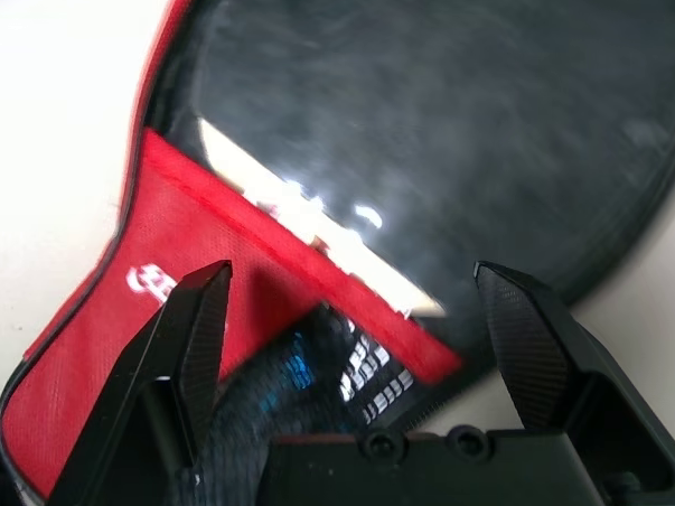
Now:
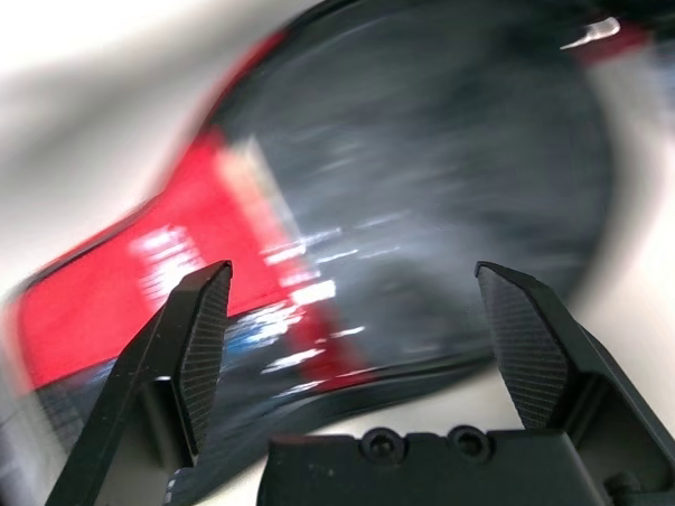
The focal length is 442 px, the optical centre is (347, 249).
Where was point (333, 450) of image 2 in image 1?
on the gripper
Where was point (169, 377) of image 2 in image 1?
on the gripper
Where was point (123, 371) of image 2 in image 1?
on the gripper
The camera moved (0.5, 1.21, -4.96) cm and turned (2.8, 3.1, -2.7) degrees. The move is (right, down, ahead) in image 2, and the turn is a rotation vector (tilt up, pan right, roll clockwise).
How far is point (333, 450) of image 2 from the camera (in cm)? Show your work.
Match in image 1: it moves with the camera, so can't triangulate
Estimated depth ≈ 6.3 cm
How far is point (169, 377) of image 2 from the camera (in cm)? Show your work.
Match in image 1: it moves with the camera, so can't triangulate
Estimated depth ≈ 7.8 cm
